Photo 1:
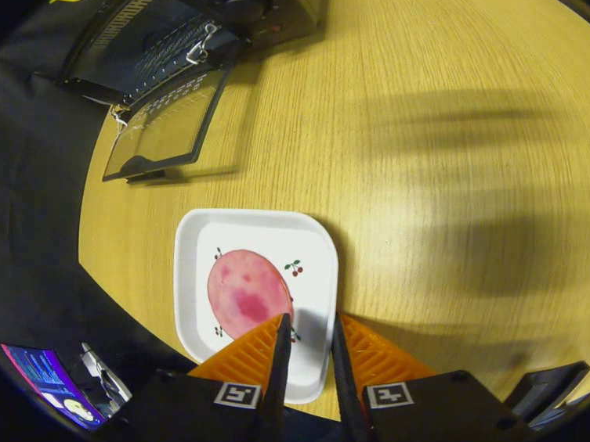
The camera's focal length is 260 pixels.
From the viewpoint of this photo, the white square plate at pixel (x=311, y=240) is 0.161 m away.
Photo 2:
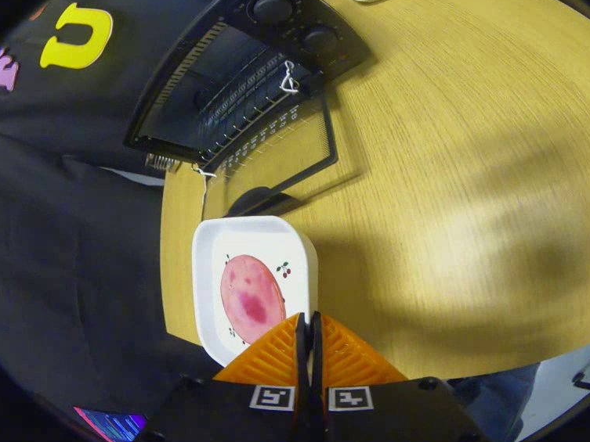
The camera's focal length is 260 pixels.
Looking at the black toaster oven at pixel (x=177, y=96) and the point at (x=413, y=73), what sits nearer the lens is the point at (x=413, y=73).
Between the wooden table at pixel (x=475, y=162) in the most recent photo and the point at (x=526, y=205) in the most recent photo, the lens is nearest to the point at (x=526, y=205) in the most recent photo.
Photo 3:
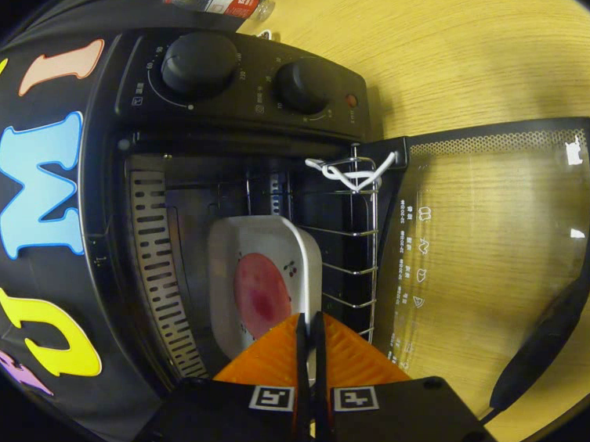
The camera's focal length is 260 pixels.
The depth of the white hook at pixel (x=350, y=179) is 0.132 m.
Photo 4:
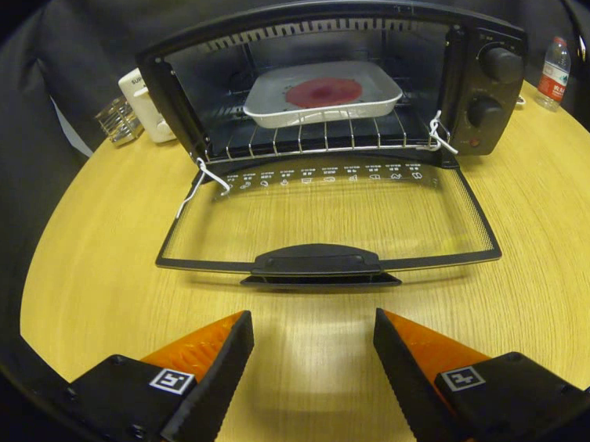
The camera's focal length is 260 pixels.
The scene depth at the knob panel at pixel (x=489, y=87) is 0.142 m.
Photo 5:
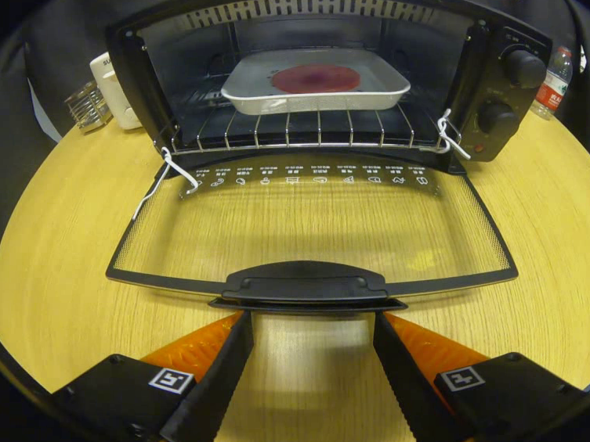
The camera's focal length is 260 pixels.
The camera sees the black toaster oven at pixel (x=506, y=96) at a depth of 0.126 m.
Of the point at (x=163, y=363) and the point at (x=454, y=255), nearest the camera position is the point at (x=163, y=363).
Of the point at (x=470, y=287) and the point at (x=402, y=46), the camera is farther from the point at (x=402, y=46).
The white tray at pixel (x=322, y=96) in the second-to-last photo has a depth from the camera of 0.214 m.
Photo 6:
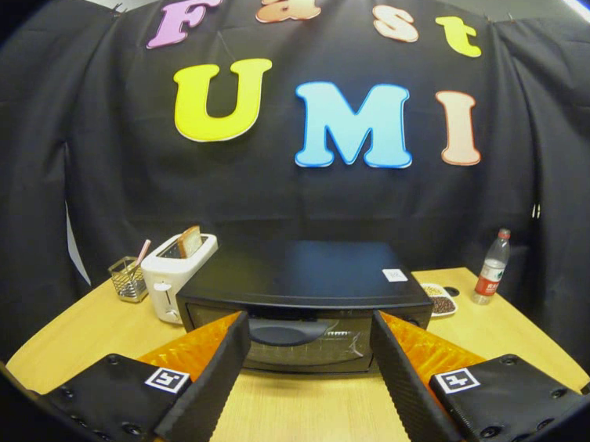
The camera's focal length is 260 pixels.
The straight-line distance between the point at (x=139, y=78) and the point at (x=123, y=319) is 0.936 m.
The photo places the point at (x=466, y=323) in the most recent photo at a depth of 0.399 m.
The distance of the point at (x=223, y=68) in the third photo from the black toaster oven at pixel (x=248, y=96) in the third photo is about 0.023 m.
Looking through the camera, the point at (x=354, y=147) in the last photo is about 0.742 m away.
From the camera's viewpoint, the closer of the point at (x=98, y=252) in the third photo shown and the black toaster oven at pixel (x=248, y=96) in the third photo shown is the point at (x=98, y=252) in the third photo shown.
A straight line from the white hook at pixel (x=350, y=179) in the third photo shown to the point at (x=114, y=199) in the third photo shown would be 0.115 m long.
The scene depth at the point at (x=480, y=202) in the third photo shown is 0.123 m.
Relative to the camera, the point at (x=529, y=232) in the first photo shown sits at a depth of 0.097 m.
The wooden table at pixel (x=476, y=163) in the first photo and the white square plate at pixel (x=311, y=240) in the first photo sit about 0.114 m from each other.
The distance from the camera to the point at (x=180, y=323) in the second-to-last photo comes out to 0.158 m.
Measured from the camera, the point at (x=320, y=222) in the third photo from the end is 0.222 m away.
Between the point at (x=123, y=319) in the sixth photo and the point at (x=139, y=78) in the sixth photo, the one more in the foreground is the point at (x=123, y=319) in the sixth photo.
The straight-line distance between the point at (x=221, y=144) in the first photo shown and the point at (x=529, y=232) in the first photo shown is 0.247 m.
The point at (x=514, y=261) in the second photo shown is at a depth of 0.134 m.
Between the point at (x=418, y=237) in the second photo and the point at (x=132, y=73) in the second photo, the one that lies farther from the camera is the point at (x=132, y=73) in the second photo.
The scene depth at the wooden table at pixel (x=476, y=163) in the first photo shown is 0.115 m.
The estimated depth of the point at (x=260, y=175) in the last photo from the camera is 0.767 m.
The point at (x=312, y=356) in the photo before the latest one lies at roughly 0.142 m from the camera.
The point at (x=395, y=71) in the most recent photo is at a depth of 0.687 m.
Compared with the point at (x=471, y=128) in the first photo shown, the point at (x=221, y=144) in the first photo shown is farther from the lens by 0.105 m.
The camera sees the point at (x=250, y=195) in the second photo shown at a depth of 0.298 m.
